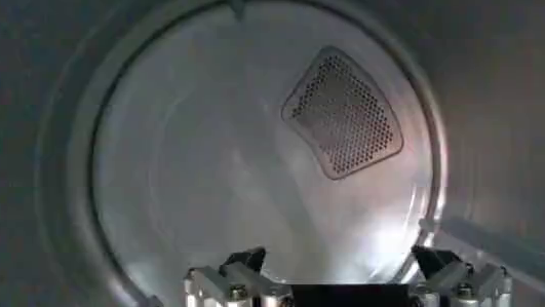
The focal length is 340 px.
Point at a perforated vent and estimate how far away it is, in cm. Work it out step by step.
Location: (343, 112)
Edge pixels: (305, 71), (376, 162)
Apparent size = sqrt((376 - 305)^2 + (162 - 71)^2) = 115 px
Physical size ≈ 20.7 cm
Distance = focal length * physical size / apparent size = 340 * 20.7 / 115 = 61.2 cm
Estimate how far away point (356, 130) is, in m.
0.611
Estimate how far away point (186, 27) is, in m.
0.550
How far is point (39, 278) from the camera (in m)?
0.463
